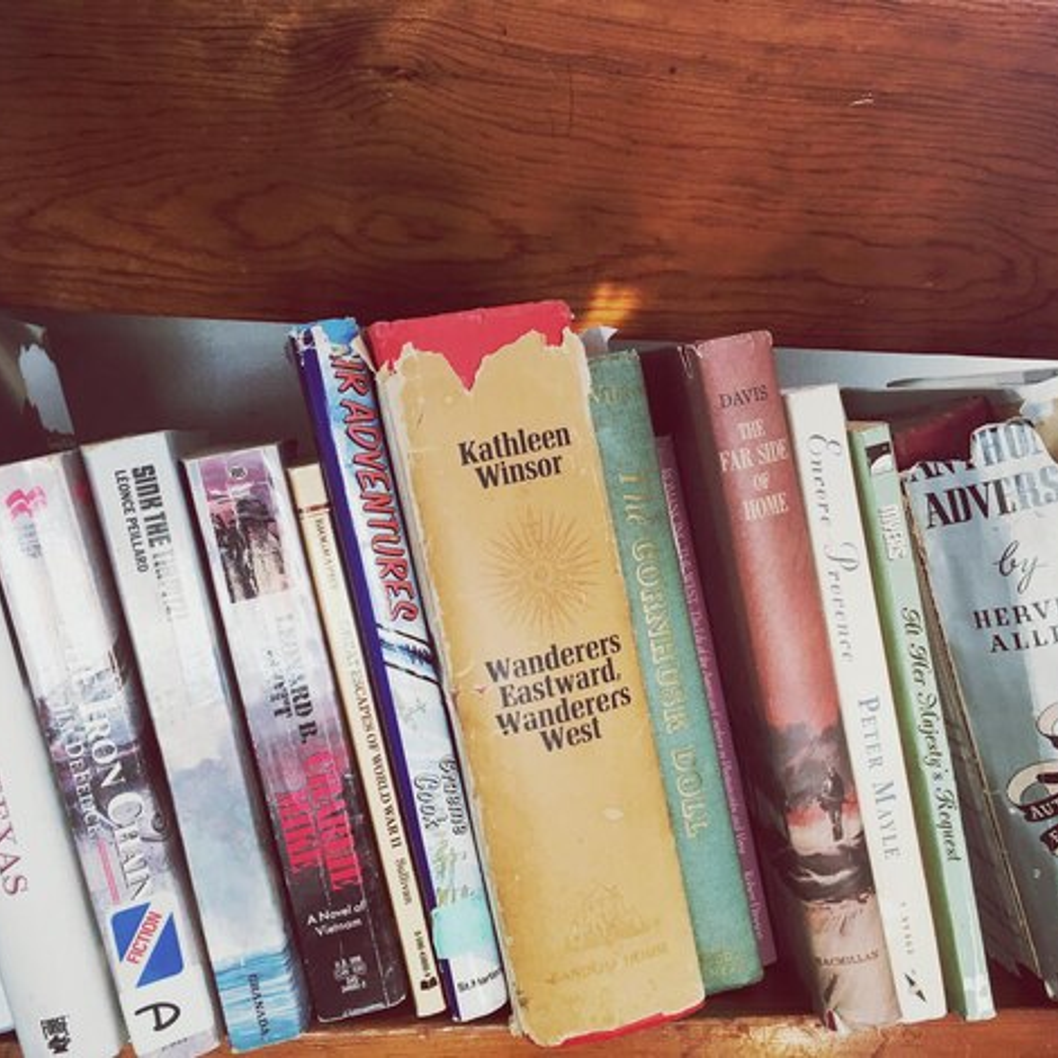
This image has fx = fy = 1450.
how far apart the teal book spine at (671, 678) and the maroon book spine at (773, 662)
3.4 centimeters.

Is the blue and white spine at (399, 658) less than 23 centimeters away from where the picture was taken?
Nope.

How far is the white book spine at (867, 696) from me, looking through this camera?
47.6 centimeters.

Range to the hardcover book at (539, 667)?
45.2 centimeters.

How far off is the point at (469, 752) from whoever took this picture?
45.5 centimeters.

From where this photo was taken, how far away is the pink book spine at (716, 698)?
49.8 centimeters.

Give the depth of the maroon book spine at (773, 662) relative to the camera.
46.9 centimeters.

